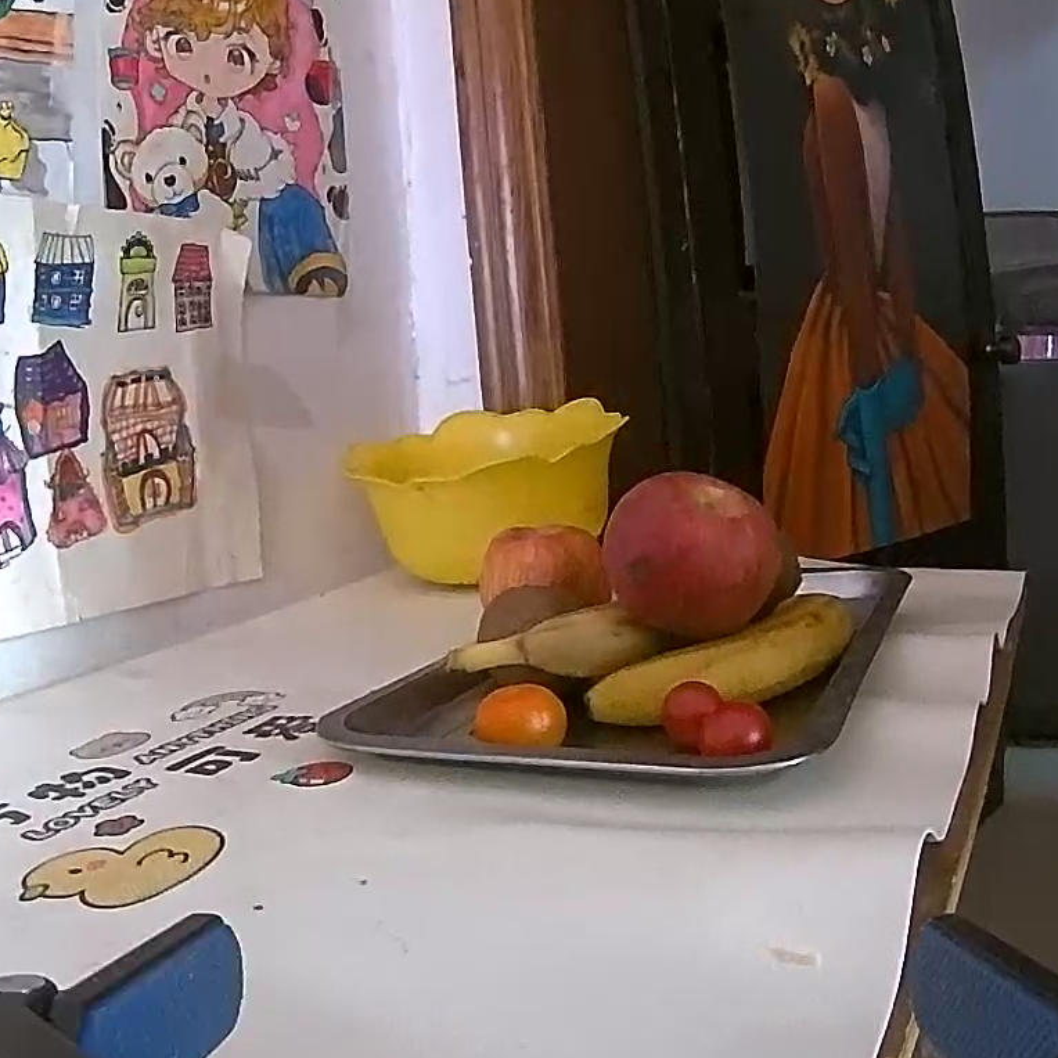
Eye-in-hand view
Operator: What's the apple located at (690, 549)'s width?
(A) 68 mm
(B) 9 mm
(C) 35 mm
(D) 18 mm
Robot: A
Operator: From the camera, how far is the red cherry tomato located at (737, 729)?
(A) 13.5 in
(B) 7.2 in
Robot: A
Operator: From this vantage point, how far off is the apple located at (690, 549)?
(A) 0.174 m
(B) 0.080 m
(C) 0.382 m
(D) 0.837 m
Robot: C
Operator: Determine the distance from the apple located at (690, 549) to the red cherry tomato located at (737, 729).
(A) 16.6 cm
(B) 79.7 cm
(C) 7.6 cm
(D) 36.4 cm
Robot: C
